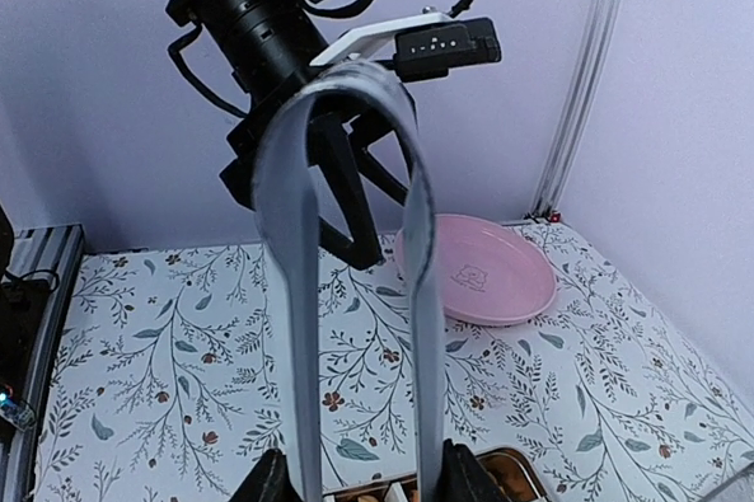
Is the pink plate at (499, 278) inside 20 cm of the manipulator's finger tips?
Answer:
nope
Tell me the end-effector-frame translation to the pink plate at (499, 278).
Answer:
16.7 cm to the right; 16.4 cm down; 37.1 cm forward
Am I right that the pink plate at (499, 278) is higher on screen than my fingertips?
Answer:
yep
